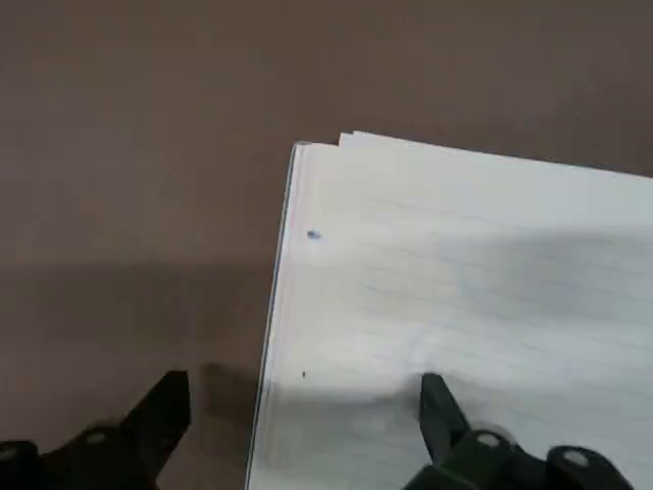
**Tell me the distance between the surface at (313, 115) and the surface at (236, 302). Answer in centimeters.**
7.8 cm

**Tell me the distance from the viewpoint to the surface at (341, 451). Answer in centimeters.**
14.9 cm

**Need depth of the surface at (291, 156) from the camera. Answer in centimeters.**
15.1 cm

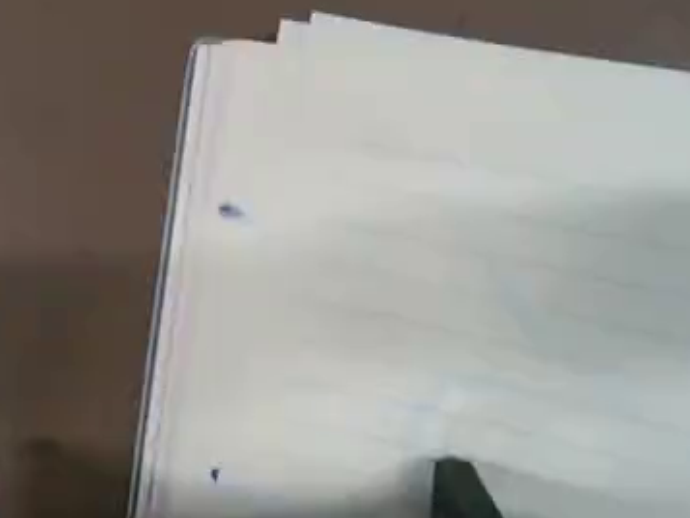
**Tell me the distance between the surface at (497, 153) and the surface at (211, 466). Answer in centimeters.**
8.3 cm

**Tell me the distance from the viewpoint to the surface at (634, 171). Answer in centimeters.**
14.7 cm

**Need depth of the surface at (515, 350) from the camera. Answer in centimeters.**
14.9 cm

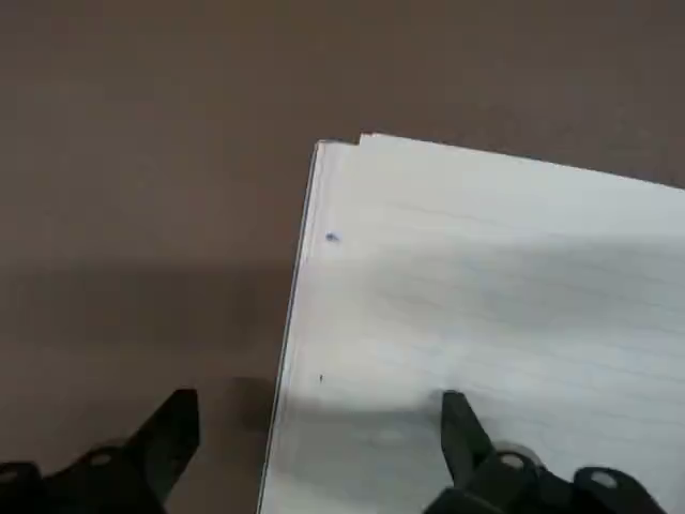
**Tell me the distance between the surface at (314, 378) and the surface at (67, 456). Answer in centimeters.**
11.1 cm

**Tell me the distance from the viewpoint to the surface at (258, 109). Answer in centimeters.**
15.7 cm

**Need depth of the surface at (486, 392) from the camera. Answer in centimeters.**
15.0 cm

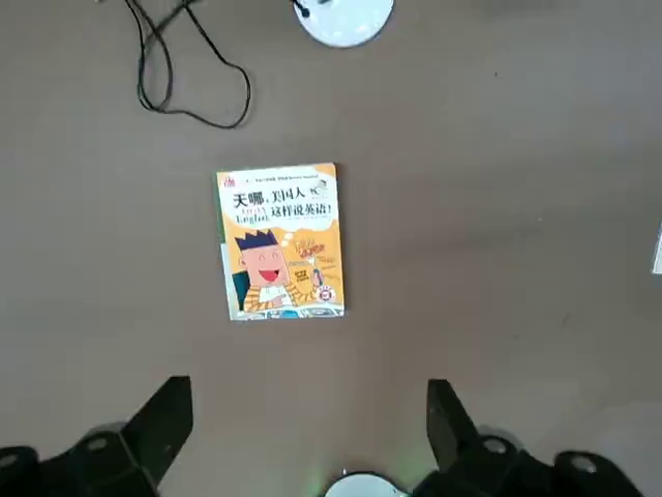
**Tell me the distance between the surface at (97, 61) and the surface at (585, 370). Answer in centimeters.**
92.2 cm

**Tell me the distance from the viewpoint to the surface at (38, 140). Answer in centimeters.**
61.6 cm

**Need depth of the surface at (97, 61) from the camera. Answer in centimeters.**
58.7 cm

